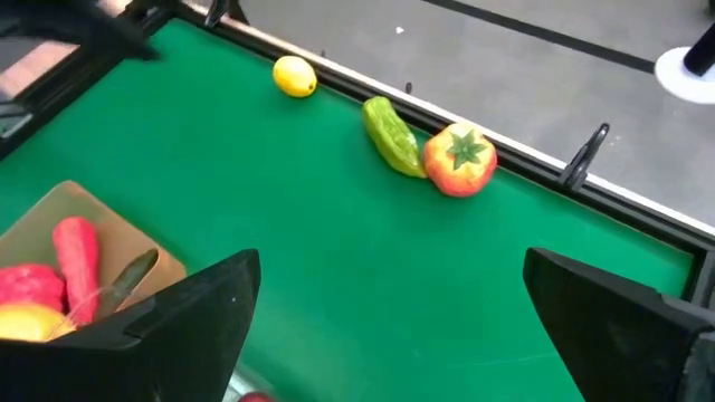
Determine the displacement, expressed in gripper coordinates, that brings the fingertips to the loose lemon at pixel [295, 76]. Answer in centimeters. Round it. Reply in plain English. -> Shift 11 cm to the left, 4 cm up and 43 cm forward.
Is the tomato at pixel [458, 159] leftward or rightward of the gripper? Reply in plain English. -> My answer: right.
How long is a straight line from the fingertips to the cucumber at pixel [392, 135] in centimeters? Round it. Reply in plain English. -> 34 cm.
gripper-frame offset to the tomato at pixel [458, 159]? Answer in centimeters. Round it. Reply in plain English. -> The fingertips will meet the tomato at pixel [458, 159] after a gripper-frame move of 9 cm to the right, 4 cm down and 29 cm forward.
